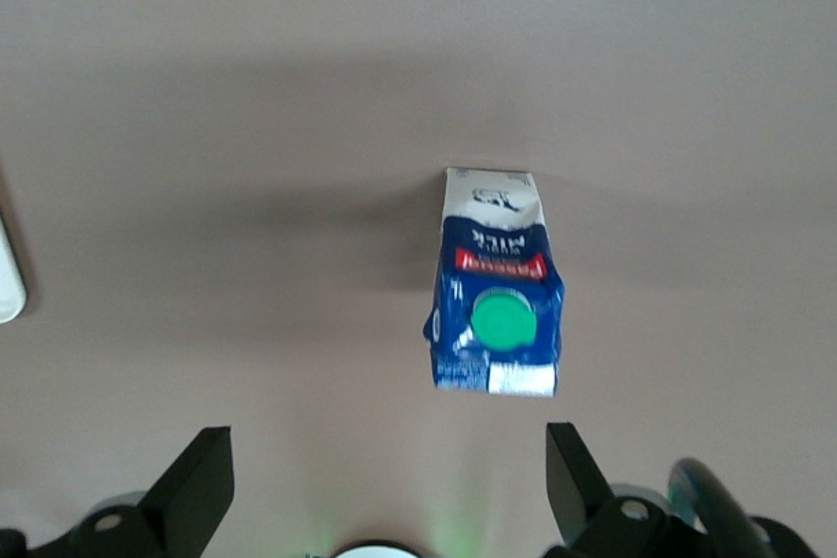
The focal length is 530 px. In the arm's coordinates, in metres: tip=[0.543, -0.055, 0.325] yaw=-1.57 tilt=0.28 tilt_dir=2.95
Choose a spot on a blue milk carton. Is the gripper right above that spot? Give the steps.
Blue milk carton: pixel (493, 332)
Going straight down, the gripper lands at: (427, 165)
Error right in the picture ≈ 0.044 m
Error up in the picture ≈ -0.043 m
Picture right, in the arm's axes = (cos(yaw), sin(yaw)) = (cos(-1.57), sin(-1.57)) = (0.001, -1.000)
Picture up, in the arm's axes = (-sin(yaw), cos(yaw)) = (1.000, 0.001)
Move = error right × picture right + error up × picture up = 0.044 × (0.001, -1.000) + (-0.043) × (1.000, 0.001) = (-0.043, -0.044) m
Goal = tip + move = (0.543, -0.055) + (-0.043, -0.044) = (0.500, -0.099) m
Length of the move = √((-0.043)² + (-0.044)²) = 0.062 m
Lined up (within 0.02 m)? 0.062 ≥ 0.02, so no
